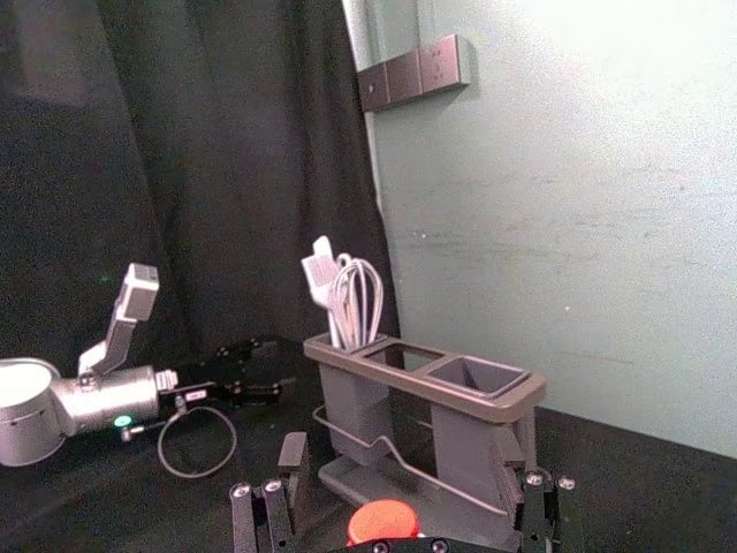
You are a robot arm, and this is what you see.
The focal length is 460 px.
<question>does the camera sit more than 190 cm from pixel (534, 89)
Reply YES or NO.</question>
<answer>NO.</answer>
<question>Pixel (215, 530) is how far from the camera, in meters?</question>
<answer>~0.437 m.</answer>
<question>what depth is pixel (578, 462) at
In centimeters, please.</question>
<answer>~47.1 cm.</answer>
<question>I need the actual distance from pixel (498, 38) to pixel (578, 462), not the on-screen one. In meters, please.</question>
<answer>~0.704 m.</answer>
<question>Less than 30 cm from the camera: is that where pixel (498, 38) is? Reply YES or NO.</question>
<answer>NO.</answer>
